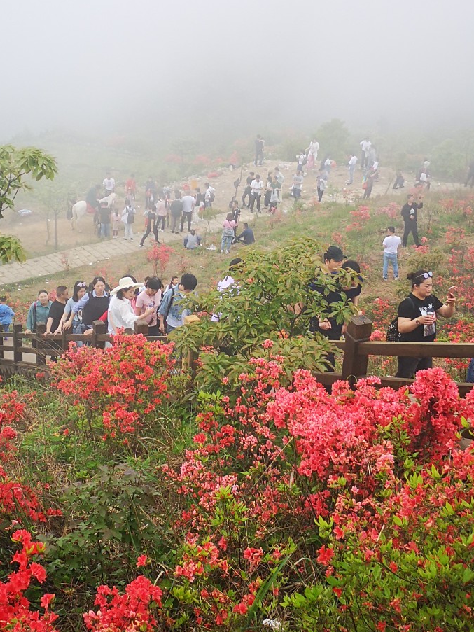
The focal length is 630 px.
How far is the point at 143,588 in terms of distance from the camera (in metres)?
2.77

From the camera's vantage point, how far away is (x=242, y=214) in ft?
106

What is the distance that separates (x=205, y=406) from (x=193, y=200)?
24.6 meters

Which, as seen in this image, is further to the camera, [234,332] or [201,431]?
[234,332]

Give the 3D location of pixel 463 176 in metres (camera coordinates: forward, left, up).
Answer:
(36.43, -13.10, 8.25)

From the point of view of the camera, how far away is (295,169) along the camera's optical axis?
40175 millimetres

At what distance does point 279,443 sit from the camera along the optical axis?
411 cm

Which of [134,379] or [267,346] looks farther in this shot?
[134,379]

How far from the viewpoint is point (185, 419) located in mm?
5952

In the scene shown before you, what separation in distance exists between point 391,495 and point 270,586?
678mm

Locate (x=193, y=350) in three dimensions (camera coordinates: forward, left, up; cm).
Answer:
(626, 43, -30)

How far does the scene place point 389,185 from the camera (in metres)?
35.2

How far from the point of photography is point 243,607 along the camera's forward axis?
9.34 feet

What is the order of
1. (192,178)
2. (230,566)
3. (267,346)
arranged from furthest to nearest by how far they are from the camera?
1. (192,178)
2. (267,346)
3. (230,566)

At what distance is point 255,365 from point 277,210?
25.9m

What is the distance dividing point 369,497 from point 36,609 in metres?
2.00

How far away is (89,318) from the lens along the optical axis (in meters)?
11.1

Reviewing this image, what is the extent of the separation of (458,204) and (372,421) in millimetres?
24247

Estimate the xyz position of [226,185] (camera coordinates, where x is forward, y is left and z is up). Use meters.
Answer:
(38.88, 0.69, 8.30)

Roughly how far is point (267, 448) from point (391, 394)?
0.86 meters

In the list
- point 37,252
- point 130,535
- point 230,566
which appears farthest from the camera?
point 37,252

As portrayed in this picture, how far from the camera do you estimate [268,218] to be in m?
29.8

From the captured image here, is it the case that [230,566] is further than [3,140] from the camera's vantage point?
No
